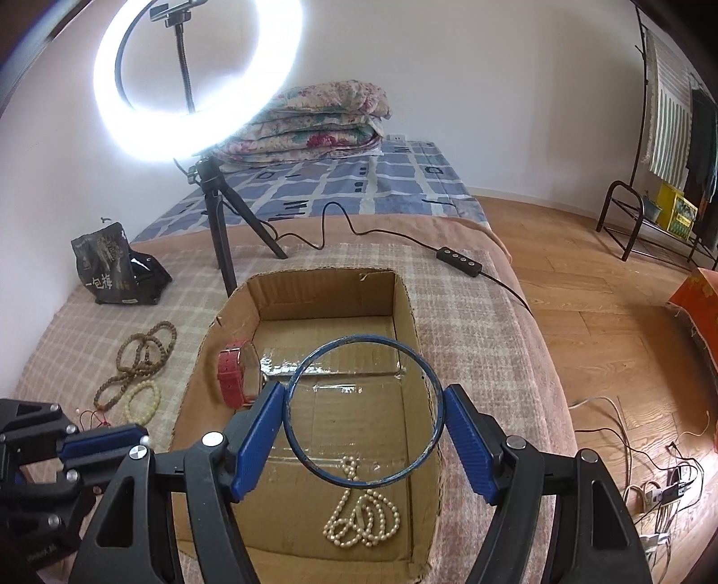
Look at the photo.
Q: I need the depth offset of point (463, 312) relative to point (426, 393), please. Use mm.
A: 133 mm
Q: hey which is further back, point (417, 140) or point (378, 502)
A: point (417, 140)
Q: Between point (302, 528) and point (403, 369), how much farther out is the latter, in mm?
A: 94 mm
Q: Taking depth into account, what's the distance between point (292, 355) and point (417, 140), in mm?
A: 1446 mm
